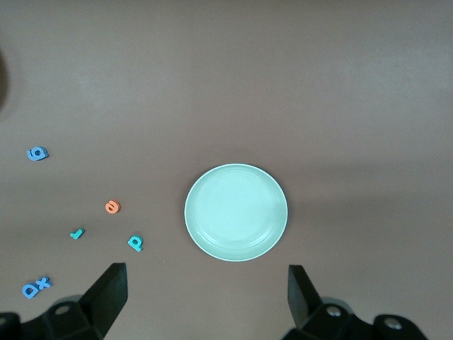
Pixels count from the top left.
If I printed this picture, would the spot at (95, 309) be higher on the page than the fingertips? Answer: no
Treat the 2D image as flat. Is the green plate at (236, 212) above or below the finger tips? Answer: above
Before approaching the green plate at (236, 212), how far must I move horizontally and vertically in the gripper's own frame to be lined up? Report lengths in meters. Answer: 0.030m right / 0.068m down
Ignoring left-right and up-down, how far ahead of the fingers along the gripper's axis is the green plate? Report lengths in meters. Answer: 0.380m
